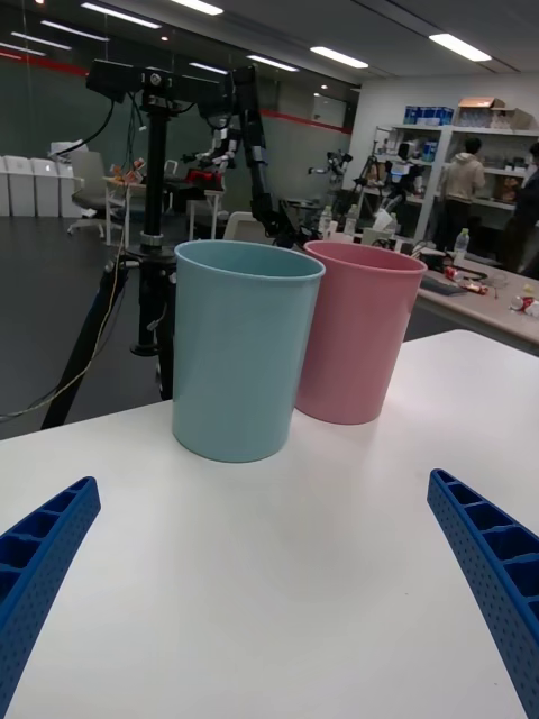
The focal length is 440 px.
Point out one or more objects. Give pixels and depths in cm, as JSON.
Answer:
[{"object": "pink bin", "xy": [359, 328], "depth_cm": 54.9}, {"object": "light blue bin", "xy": [238, 349], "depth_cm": 43.9}]

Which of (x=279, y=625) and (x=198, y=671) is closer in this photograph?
(x=198, y=671)

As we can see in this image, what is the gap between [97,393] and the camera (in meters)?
2.22

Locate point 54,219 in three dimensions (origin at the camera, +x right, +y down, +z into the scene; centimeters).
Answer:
(-293.3, -196.2, 602.4)

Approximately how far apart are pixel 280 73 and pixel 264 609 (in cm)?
774.4

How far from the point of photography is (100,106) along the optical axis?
6.07 meters

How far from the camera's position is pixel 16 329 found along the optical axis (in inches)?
106.91

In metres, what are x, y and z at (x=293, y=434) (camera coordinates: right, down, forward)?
(0.035, 0.095, 0.579)

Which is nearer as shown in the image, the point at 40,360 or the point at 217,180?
the point at 40,360

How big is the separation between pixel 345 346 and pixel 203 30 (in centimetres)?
724.7

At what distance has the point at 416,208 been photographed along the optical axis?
23.465ft

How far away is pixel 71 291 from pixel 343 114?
579.6 cm

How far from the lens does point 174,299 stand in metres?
0.85

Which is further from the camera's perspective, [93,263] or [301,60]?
[301,60]

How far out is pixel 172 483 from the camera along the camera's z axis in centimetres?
46.3

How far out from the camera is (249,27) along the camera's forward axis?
6.13m

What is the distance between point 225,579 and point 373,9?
6287 millimetres

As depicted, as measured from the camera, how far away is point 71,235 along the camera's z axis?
5.25 m
